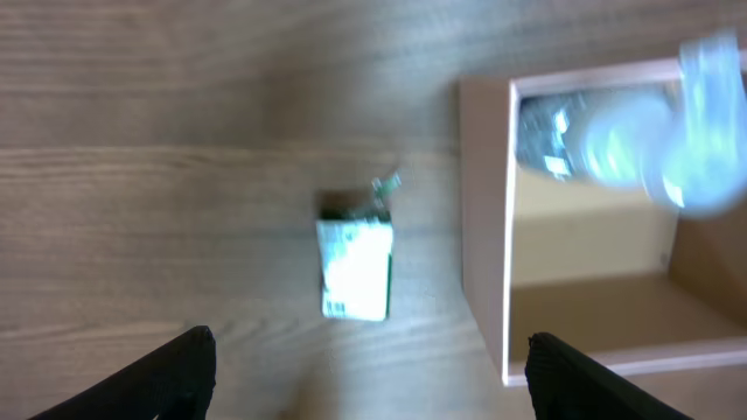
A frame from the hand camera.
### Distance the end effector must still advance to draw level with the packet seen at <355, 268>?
Approximately 17.6 cm.

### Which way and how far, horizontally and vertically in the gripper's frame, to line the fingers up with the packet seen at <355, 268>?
Move the gripper 1.5 cm left and 9.8 cm down.

